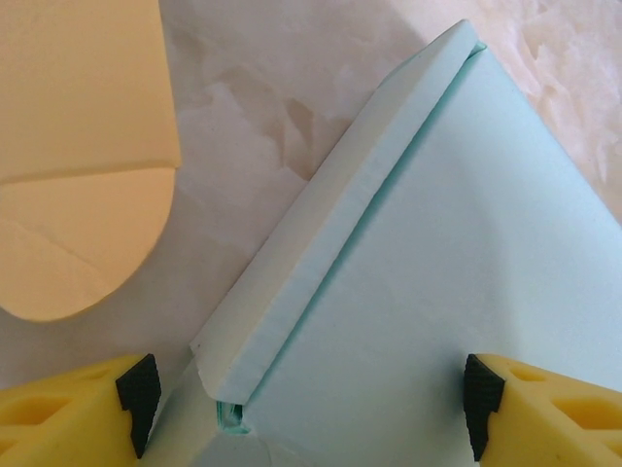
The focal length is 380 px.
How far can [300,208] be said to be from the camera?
10.4 centimetres

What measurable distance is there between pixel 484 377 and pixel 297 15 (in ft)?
0.37

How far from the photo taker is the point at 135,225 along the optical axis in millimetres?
82

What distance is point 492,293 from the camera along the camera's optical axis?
0.10m

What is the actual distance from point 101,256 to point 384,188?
0.06 metres

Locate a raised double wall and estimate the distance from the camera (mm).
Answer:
(330, 233), 79 mm

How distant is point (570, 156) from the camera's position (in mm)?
172

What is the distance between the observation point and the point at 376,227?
3.27 inches

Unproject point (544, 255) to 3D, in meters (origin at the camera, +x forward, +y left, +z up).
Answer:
(0.102, -0.065, -0.005)

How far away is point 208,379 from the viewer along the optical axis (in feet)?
0.25

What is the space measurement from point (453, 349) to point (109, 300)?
86mm

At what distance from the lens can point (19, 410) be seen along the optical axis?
70 millimetres

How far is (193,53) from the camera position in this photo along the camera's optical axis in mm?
105

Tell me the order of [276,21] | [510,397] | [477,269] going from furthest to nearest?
[276,21], [477,269], [510,397]

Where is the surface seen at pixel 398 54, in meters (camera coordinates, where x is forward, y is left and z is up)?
(0.133, -0.033, 0.063)

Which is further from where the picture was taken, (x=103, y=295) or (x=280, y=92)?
(x=280, y=92)

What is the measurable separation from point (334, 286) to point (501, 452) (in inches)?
1.82

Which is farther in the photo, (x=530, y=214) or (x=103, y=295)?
(x=530, y=214)
